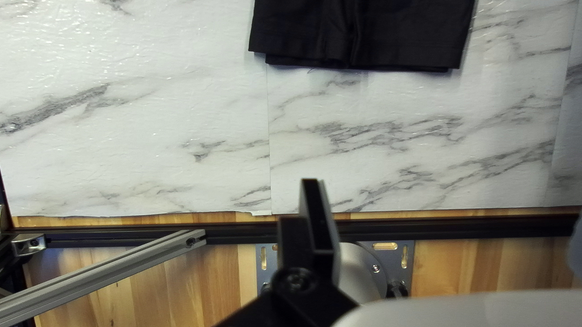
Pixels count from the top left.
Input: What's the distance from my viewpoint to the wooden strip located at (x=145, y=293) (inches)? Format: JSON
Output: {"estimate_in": 22.3}
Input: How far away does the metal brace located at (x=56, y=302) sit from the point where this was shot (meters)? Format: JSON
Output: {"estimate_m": 0.418}
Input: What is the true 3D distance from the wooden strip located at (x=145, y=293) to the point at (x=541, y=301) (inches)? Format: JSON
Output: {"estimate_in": 21.8}
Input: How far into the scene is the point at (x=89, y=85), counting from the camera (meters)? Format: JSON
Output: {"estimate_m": 0.487}
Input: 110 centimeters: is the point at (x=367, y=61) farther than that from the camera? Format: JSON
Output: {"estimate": false}
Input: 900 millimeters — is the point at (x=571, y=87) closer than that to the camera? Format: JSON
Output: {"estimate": true}
